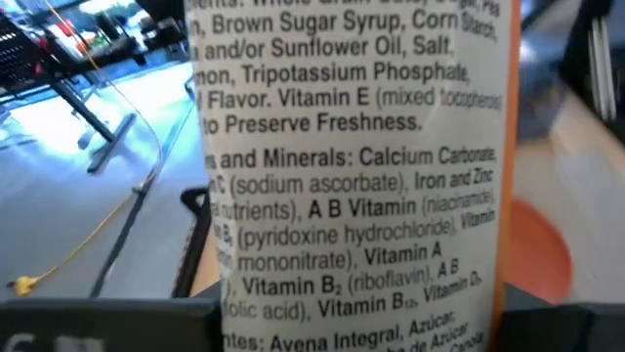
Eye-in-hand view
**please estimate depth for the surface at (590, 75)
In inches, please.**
22.2 inches

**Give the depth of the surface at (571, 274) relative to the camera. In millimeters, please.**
393 millimeters

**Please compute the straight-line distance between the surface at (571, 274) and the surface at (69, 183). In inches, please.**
125.9 inches

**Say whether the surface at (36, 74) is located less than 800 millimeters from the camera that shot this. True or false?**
False

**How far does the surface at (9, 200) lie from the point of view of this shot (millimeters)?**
2637 millimeters

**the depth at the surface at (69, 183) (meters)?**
2.570 meters

